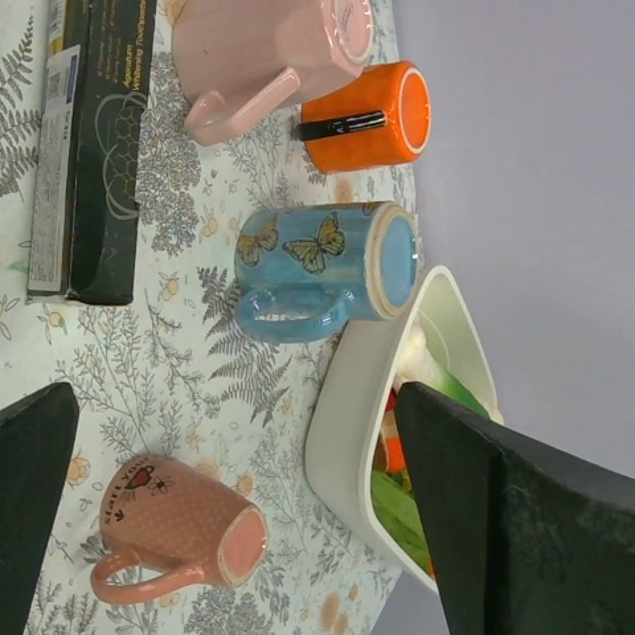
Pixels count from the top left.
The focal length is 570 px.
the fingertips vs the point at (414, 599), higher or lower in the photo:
higher
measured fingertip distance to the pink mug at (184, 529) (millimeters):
199
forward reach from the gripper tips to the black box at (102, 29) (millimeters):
205
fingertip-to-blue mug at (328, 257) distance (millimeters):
255
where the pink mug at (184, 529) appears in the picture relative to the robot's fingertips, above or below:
below
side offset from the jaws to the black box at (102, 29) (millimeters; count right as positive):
-65
